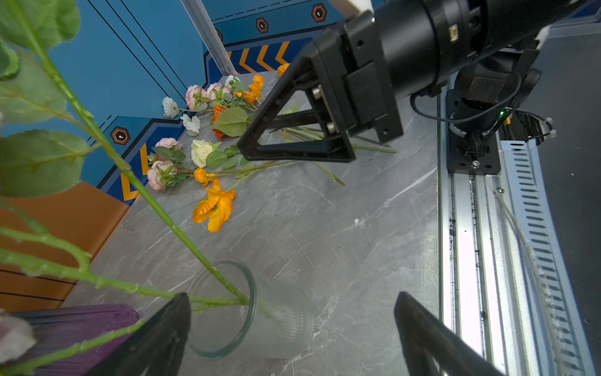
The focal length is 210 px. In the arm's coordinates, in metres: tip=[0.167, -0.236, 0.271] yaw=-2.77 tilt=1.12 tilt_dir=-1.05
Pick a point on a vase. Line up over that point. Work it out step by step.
Vase: pixel (268, 328)
Spot straight below the gripper: (345, 334)
Error right in the image ≈ -0.053 m
Error up in the image ≈ -0.001 m
Image right, in the arm's axes = (cos(yaw), sin(yaw)) = (cos(-2.77), sin(-2.77)) = (-0.932, -0.363)
Image up, in the arm's axes = (-sin(yaw), cos(yaw)) = (0.363, -0.932)
Move = error right × image right + error up × image up = -0.053 × (-0.932, -0.363) + (-0.001) × (0.363, -0.932) = (0.049, 0.020) m
Target = tip + move = (0.167, -0.236) + (0.049, 0.020) = (0.216, -0.216) m
Distance to move = √(0.049² + 0.020²) = 0.053 m
Lined up before moving (within 0.02 m)? 0.053 ≥ 0.02, so no
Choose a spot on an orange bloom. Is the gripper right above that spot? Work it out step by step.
Orange bloom: pixel (213, 208)
Spot straight below the gripper: (345, 334)
Error right in the image ≈ -0.165 m
Error up in the image ≈ 0.151 m
Image right, in the arm's axes = (cos(yaw), sin(yaw)) = (cos(-2.77), sin(-2.77)) = (-0.932, -0.363)
Image up, in the arm's axes = (-sin(yaw), cos(yaw)) = (0.363, -0.932)
Move = error right × image right + error up × image up = -0.165 × (-0.932, -0.363) + 0.151 × (0.363, -0.932) = (0.209, -0.081) m
Target = tip + move = (0.167, -0.236) + (0.209, -0.081) = (0.376, -0.317) m
Distance to move = √(0.209² + (-0.081)²) = 0.224 m
Lined up (within 0.02 m)? 0.224 ≥ 0.02, so no
